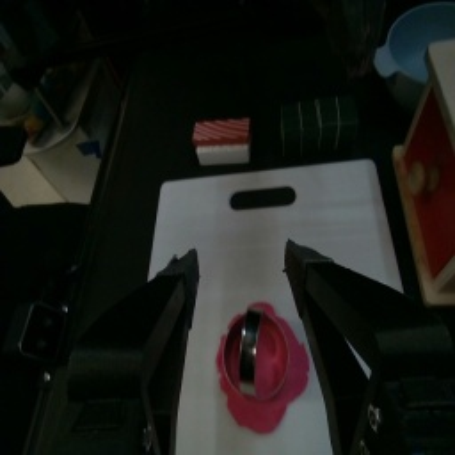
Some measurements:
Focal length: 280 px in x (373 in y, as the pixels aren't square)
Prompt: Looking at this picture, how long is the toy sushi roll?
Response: 8.9 centimetres

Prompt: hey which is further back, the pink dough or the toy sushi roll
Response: The toy sushi roll

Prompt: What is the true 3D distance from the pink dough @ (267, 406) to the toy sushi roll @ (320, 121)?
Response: 24.4 centimetres

